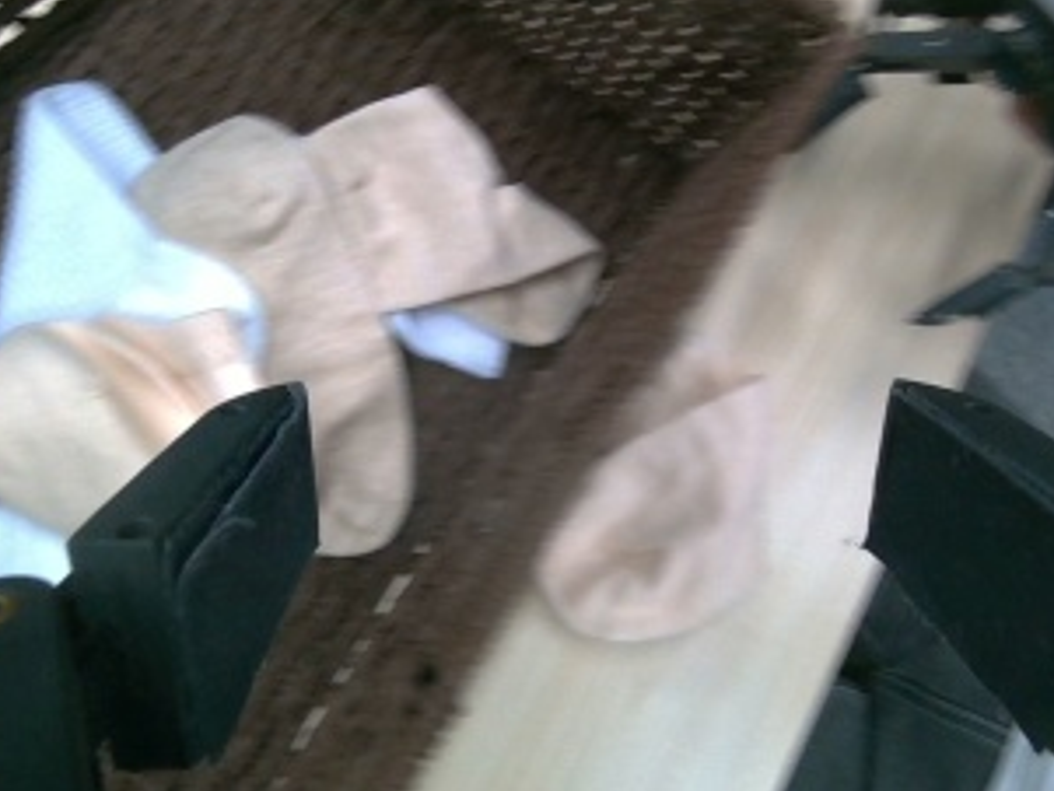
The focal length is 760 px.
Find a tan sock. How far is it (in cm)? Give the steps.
Location: (649, 561)
Edge pixels: (604, 635), (764, 384)
Size in pixels = √((764 - 604)² + (635 - 384)²) = 298 px
Actual size ≈ 12.0 cm
Distance from the camera = focal length × actual size / size in pixels = 760 × 12.0 / 298 = 30.6 cm
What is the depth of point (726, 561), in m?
0.295
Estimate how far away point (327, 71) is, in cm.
31.8
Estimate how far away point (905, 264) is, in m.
0.373
